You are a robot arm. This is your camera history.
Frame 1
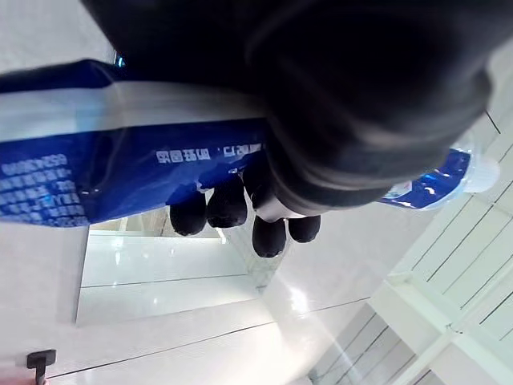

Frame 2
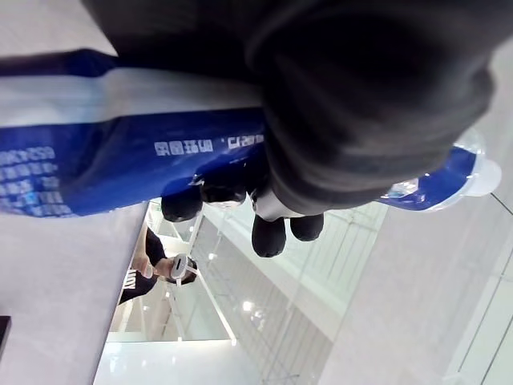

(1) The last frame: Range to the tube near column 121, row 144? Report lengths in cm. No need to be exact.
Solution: 7 cm
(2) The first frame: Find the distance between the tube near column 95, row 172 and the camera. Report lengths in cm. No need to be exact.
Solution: 8 cm
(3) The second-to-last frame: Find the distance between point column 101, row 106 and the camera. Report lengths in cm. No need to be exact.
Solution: 7 cm
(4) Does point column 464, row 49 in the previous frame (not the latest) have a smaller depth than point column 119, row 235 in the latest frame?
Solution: Yes
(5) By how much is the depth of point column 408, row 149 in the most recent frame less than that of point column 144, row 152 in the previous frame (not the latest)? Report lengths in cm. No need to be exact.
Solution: 2 cm
